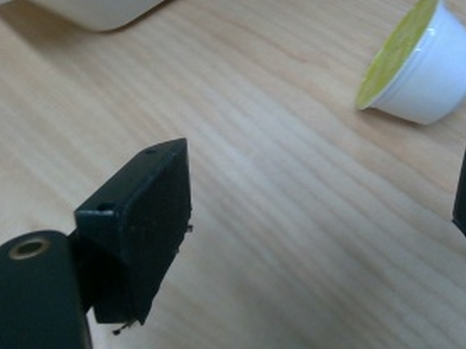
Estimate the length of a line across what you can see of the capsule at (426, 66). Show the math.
Actual size ≈ 4.3 cm
Endpoints: (391, 113), (460, 21)
Size in pixels = √((460 − 391)² + (113 − 21)²) = 115 px
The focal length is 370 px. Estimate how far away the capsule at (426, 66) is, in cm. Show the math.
Depth = focal length × actual size ÷ size in pixels = 370 × 4.3 ÷ 115 = 13.8 cm
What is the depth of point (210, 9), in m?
0.197
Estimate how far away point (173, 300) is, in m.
0.117
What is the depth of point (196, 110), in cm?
15.9
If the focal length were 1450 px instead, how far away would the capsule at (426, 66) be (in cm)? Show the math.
Depth = focal length × actual size ÷ size in pixels = 1450 × 4.3 ÷ 115 = 54.2 cm
